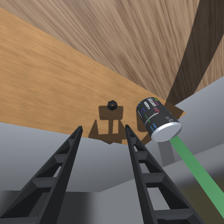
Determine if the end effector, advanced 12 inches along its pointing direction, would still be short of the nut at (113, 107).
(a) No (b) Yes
a
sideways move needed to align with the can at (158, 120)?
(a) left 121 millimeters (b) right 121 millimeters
b
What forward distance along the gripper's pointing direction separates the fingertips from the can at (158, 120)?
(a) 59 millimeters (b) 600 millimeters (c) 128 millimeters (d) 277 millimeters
a
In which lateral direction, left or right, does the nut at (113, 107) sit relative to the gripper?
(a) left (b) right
b
